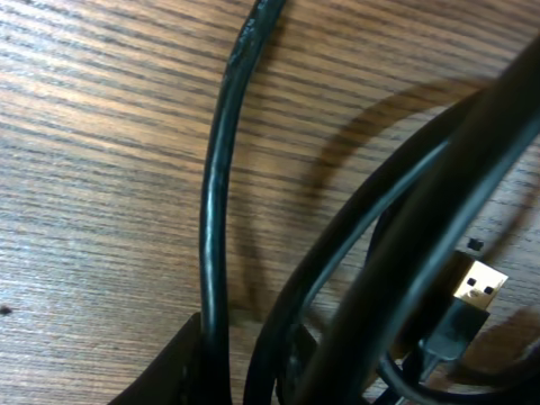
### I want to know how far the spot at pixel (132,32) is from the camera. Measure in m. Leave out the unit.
0.076

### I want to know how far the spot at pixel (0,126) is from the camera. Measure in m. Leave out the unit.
0.078

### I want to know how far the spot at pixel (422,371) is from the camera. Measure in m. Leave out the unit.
0.110

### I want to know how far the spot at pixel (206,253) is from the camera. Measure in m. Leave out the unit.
0.081

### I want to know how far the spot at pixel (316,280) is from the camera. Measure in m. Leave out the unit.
0.077

